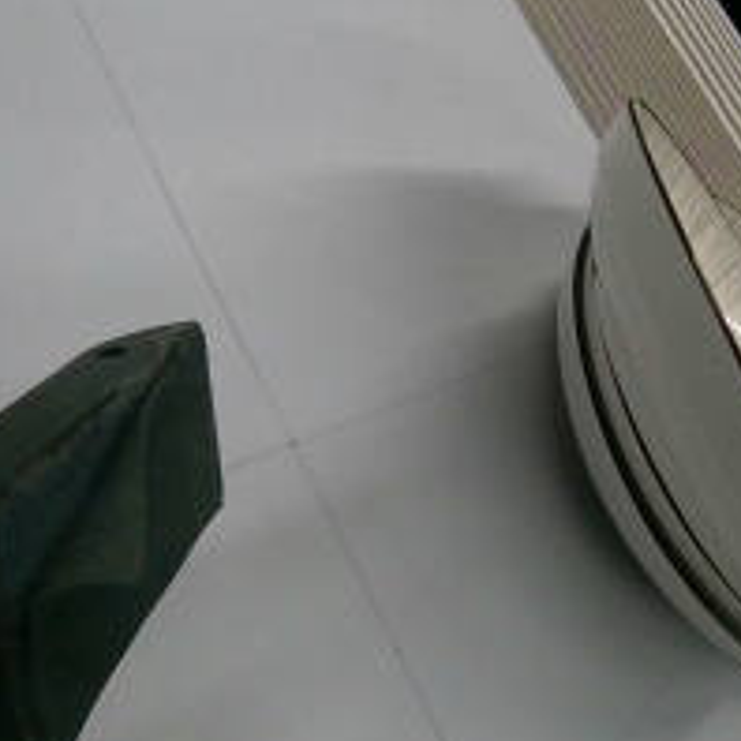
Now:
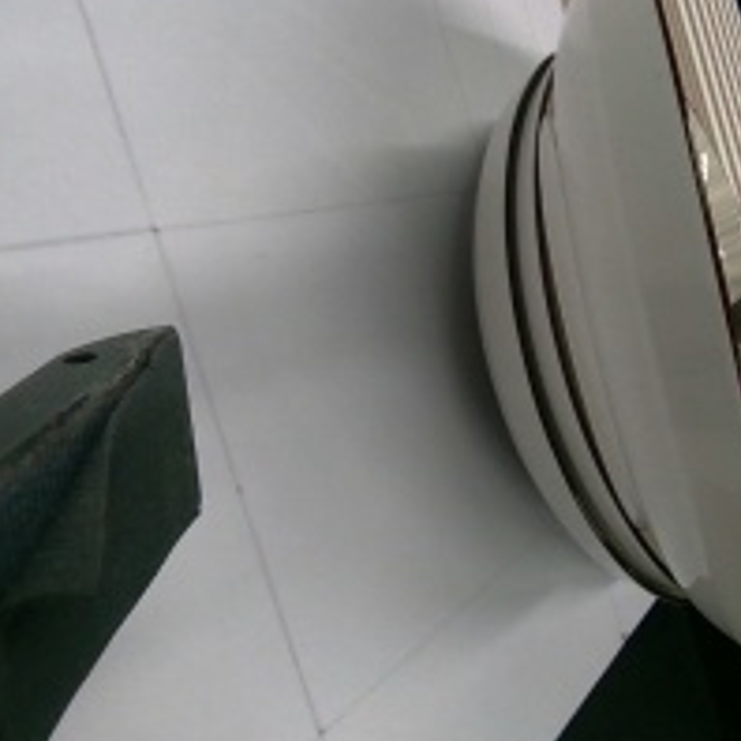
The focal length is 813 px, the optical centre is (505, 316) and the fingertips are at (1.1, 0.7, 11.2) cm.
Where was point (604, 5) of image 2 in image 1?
[610, 165]
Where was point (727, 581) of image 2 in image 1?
out of view
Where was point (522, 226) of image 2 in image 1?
[598, 366]
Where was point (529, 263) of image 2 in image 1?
[611, 398]
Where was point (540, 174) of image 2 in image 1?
[599, 315]
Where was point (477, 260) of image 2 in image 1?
[569, 406]
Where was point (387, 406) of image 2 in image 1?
[517, 555]
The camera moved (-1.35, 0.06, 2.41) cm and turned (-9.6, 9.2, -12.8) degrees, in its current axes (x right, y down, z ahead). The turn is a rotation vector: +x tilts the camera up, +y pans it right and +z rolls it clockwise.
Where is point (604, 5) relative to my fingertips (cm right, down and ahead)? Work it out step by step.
Match in image 1: (610, 165)
Lens distortion: small
Corrected for the turn = (610, 165) rotated by (9.6, -9.2, 12.8) degrees = (529, 35)
Disparity in x = 529 − 604 = -75 px
Pixels from centre = 529 − 505 = 24 px
Depth = (focal length × move right − pixels from centre × move ahead) / disparity = (813 × (-1.35) − 24 × 2.41) / (-75) = (-1097.55 − 57.84) / (-75) = -1155.39 / (-75) = 15.4 cm
Right of the camera = (x − centre x) × depth / focal length = (604 − 505) × 15.4 / 813 = 1.9 cm
Down from the camera = (y − centre y) × depth / focal length = (5 − 316) × 15.4 / 813 = -5.9 cm
Offset = (right, down, depth) − fingertips = (1.9, -5.9, 15.4) − (1.1, 0.7, 11.2) = (0.8, -6.6, 4.2) cm
Would the fingertips close on that exact spot? no
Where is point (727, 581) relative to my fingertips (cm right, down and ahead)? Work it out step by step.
Match in image 1: out of view, so can't triangulate
Depth ≈ 15.0 cm
Right of the camera = (x − centre x) × depth / focal length = (727 − 505) × 15.0 / 813 = 4.1 cm
Down from the camera = (y − centre y) × depth / focal length = (581 − 316) × 15.0 / 813 = 4.9 cm
Offset = (right, down, depth) − fingertips = (4.1, 4.9, 15.0) − (1.1, 0.7, 11.2) = (3.0, 4.2, 3.8) cm
Would the fingertips close on that exact spot? no
